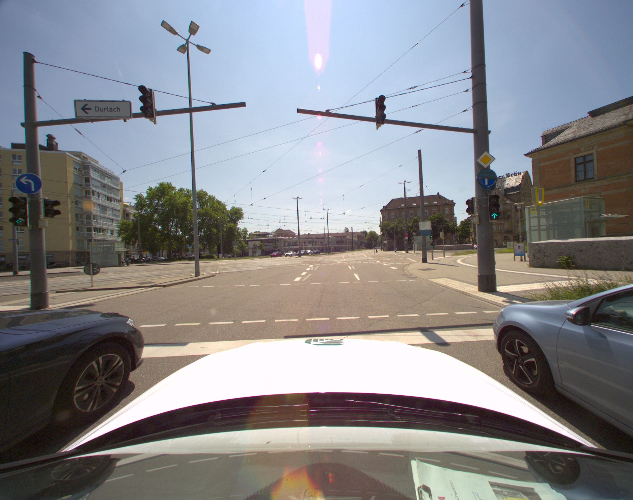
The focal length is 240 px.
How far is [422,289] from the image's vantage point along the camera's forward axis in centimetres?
894

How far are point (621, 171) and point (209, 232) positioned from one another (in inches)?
2752

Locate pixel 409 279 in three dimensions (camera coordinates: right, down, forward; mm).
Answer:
(4357, 1522, 11659)

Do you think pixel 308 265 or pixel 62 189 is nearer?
pixel 308 265

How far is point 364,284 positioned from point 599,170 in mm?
27650

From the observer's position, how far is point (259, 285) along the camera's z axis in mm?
11074

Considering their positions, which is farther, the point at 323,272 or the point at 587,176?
the point at 587,176

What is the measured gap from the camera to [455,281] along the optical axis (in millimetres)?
10199

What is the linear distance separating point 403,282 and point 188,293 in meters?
8.97

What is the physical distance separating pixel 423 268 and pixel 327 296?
11511mm

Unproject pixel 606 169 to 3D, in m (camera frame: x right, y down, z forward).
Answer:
(25.82, -7.08, 21.40)

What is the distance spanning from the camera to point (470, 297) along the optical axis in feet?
23.6

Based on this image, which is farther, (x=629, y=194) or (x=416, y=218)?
(x=416, y=218)

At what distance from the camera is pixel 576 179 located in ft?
76.2

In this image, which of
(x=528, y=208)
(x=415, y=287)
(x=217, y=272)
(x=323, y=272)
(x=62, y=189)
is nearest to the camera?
(x=415, y=287)

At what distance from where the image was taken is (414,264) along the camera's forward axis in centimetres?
2122

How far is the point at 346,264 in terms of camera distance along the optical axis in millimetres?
22743

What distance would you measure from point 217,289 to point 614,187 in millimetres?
33127

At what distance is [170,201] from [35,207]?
22.5 metres

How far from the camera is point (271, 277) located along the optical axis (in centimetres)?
1413

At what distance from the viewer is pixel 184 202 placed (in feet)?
186

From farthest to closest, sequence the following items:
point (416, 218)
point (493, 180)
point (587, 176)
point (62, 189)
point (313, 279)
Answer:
point (416, 218) → point (62, 189) → point (587, 176) → point (313, 279) → point (493, 180)

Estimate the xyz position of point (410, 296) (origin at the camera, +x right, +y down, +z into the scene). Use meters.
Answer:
(2.85, 1.51, 7.52)
